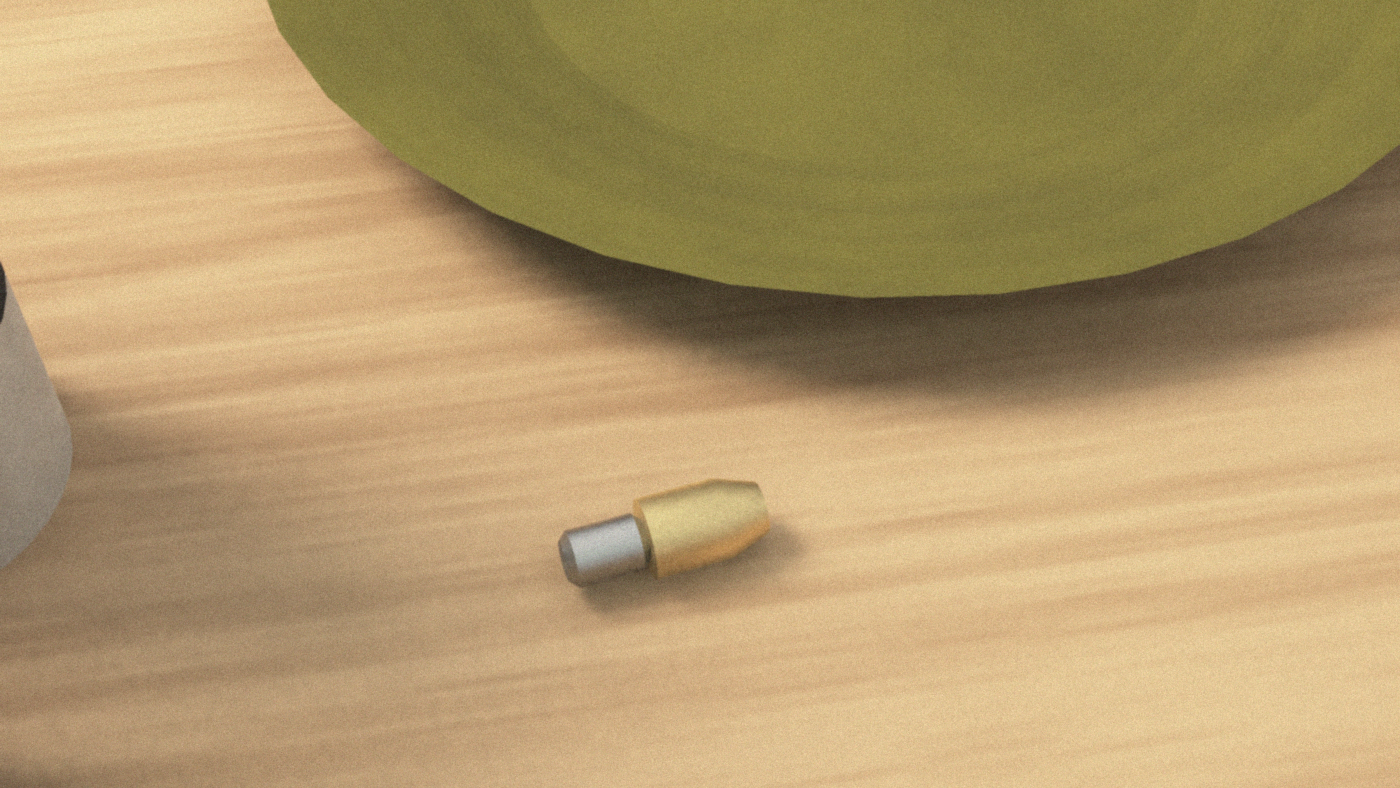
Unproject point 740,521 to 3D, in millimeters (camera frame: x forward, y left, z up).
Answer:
(304, -7, -21)

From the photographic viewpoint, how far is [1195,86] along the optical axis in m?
0.38

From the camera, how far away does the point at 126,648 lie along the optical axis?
0.30m

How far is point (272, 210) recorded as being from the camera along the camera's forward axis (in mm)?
369

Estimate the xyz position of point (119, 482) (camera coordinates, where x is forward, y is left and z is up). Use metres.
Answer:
(0.325, 0.101, -0.015)

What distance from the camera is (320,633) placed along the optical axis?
0.997ft

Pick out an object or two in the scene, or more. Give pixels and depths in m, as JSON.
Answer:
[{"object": "plug", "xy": [668, 532], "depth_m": 0.301}]

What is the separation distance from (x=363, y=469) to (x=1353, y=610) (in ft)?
0.55

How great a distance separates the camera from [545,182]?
346 millimetres

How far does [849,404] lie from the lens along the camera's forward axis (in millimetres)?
335

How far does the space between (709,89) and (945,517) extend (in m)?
0.12

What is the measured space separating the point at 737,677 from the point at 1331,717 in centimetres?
9.3

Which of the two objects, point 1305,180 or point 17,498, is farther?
point 1305,180

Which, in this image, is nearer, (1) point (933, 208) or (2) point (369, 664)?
(2) point (369, 664)

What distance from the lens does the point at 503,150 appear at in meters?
0.35

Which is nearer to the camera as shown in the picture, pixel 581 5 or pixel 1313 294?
pixel 1313 294

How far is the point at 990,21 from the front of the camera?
39.9cm

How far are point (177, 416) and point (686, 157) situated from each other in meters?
0.11
